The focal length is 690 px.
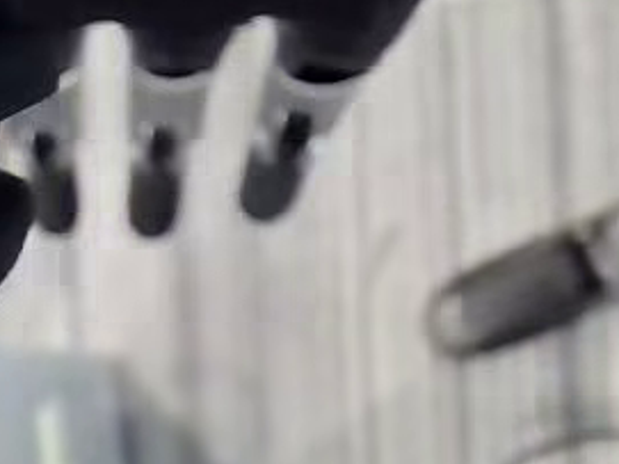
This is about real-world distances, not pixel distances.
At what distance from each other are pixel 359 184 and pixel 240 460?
0.935 ft

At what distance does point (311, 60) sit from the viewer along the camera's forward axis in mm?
117

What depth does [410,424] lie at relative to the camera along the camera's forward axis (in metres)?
0.619

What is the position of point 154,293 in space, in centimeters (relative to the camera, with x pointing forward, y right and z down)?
(68.8, -15.7, 6.2)

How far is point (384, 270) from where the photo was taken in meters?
0.638

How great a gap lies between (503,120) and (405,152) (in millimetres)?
78

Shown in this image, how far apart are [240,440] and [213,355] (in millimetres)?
87

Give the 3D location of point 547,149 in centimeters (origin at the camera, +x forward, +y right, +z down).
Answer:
(61.4, 18.0, -6.2)

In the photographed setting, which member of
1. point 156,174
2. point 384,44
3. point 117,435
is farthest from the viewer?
point 117,435

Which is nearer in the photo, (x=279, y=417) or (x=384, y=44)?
(x=384, y=44)

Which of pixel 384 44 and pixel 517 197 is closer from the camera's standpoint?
pixel 384 44

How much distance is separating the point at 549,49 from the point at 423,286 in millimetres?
208

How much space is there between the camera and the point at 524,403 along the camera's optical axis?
1.955 ft

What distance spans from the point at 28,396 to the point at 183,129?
14.37 inches

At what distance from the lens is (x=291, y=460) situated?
0.644 metres

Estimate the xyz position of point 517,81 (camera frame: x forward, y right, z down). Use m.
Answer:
(0.626, 0.160, -0.118)

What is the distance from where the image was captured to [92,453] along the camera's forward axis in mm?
502

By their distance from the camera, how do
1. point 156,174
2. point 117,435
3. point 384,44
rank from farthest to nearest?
point 117,435, point 156,174, point 384,44

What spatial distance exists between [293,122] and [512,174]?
19.59 inches

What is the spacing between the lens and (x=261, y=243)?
67.3 centimetres

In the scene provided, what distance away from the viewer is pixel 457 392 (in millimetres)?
610

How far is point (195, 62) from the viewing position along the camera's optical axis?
0.343 ft

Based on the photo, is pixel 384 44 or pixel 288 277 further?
pixel 288 277
